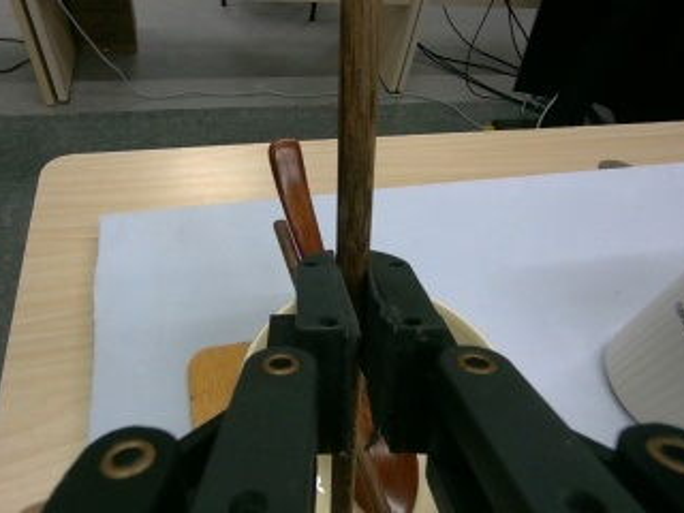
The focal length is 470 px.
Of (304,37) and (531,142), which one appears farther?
(304,37)

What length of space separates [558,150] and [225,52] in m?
1.66

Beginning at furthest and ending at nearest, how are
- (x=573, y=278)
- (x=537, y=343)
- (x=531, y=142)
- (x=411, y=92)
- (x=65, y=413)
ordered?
(x=411, y=92) → (x=531, y=142) → (x=573, y=278) → (x=537, y=343) → (x=65, y=413)

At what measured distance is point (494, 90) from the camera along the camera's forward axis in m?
1.95

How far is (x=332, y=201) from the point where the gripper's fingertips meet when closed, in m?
0.26

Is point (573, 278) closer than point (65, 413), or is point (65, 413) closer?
point (65, 413)

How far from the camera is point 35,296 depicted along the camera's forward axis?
11.53 inches

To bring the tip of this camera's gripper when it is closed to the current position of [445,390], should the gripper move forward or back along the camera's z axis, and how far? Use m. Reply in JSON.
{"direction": "back", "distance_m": 0.044}

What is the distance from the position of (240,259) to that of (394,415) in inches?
9.77

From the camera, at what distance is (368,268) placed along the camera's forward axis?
10.5 cm

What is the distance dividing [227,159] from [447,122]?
4.835 feet

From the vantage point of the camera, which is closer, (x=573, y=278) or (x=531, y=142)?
(x=573, y=278)

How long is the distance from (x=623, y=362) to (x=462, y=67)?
6.575ft

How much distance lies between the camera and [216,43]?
187.2 centimetres

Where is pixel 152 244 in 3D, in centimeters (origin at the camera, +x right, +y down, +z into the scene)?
(-13.1, -0.8, 31.2)

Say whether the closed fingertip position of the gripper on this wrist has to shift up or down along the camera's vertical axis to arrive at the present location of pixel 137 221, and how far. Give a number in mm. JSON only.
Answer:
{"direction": "up", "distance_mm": 33}

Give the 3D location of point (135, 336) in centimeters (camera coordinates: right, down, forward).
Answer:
(-12.2, 4.8, 26.6)

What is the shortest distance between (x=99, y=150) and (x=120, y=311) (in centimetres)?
126.3

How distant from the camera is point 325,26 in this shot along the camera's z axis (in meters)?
2.11

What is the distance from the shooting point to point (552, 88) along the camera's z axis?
1.62m

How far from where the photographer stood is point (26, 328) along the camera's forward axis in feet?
0.91

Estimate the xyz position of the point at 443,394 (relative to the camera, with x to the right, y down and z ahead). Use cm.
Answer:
(1.5, 2.1, 7.1)

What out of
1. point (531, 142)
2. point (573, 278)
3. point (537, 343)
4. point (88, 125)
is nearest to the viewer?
point (537, 343)

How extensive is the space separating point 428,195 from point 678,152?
13.48 inches

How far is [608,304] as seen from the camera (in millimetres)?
343

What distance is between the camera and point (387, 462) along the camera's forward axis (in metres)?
0.20

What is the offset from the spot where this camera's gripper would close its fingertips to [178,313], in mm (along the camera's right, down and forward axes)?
(-103, 27, 167)
